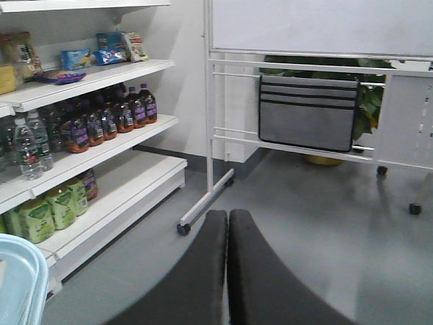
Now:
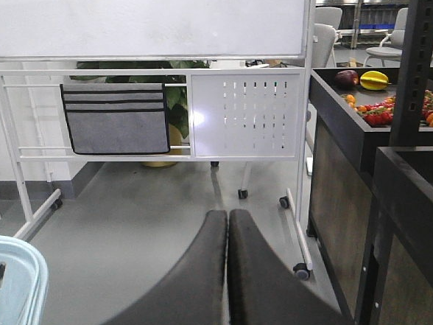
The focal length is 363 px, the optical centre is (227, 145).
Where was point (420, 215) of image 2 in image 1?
out of view
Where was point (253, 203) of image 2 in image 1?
[428, 221]
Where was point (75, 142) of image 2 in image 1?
[262, 129]
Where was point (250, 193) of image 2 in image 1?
[424, 210]
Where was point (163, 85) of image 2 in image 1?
[359, 83]
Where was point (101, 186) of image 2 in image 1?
[266, 173]
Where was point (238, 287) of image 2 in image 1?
on the gripper
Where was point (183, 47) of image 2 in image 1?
[389, 46]
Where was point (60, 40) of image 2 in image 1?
[268, 34]
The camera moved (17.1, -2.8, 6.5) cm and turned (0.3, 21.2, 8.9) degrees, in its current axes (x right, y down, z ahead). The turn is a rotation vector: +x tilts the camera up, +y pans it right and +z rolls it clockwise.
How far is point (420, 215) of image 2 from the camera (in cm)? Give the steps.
In image 1: out of view, so can't triangulate
Depth: about 56.8 cm
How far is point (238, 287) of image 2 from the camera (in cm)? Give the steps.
In image 1: it moves with the camera, so can't triangulate
Depth: about 8.1 cm
